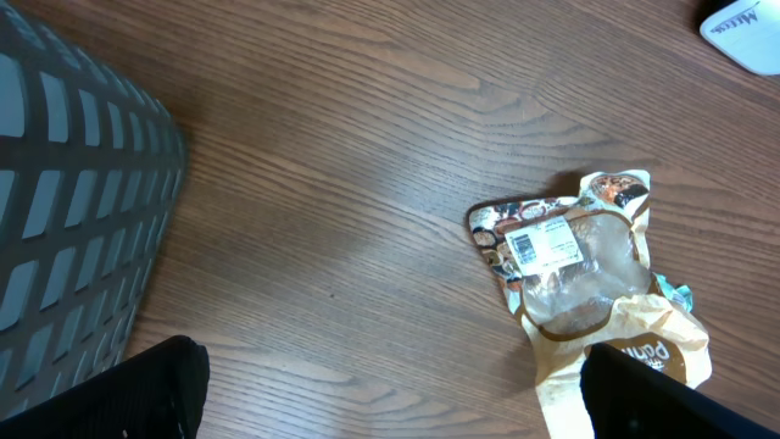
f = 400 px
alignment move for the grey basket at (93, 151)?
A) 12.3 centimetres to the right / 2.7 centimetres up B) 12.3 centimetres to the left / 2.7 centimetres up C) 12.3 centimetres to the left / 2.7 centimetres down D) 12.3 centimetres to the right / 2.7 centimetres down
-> B) 12.3 centimetres to the left / 2.7 centimetres up
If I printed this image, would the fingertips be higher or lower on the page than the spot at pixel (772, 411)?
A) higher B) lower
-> A) higher
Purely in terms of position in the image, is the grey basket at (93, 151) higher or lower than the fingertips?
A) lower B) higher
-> B) higher
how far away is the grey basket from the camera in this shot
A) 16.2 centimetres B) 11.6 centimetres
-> A) 16.2 centimetres
